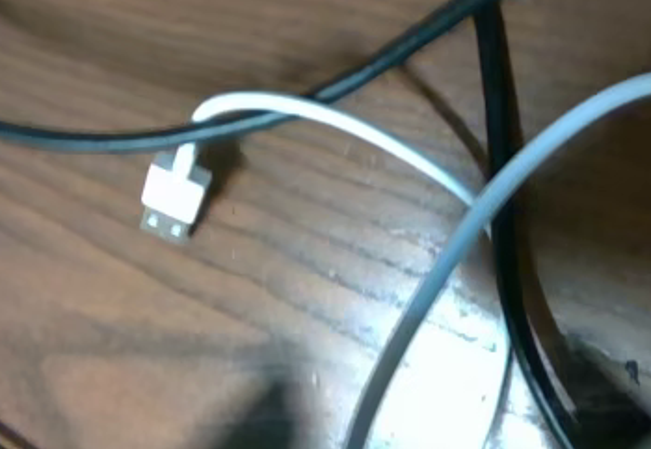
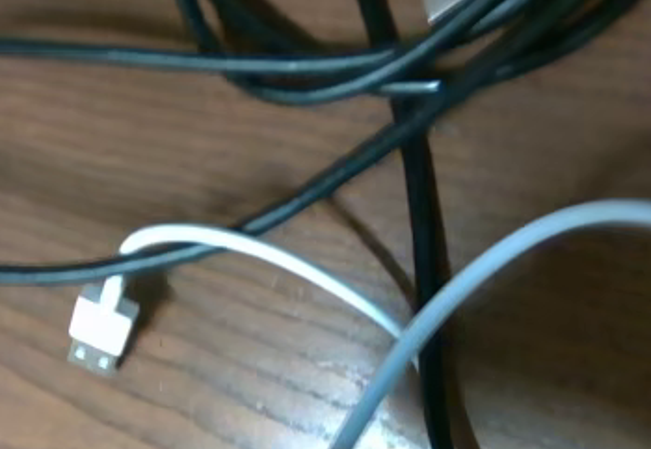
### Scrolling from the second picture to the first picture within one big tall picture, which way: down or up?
down

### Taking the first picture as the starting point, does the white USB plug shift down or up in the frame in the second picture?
down

